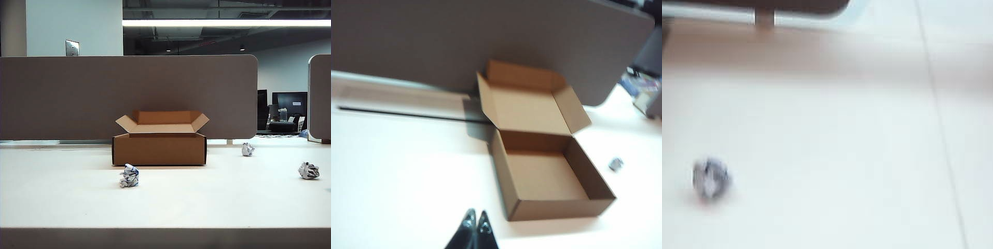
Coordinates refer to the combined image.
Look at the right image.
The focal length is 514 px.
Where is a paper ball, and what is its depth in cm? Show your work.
Position in the image: (710, 178)
Opposite edges: (711, 157), (711, 201)
Apparent size = 201 - 157 = 44 px
Actual size ≈ 3.9 cm
Distance = focal length · actual size / apparent size = 514 · 3.9 / 44 = 45.6 cm
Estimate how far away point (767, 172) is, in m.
0.480
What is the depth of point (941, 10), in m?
0.710
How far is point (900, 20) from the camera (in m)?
0.682
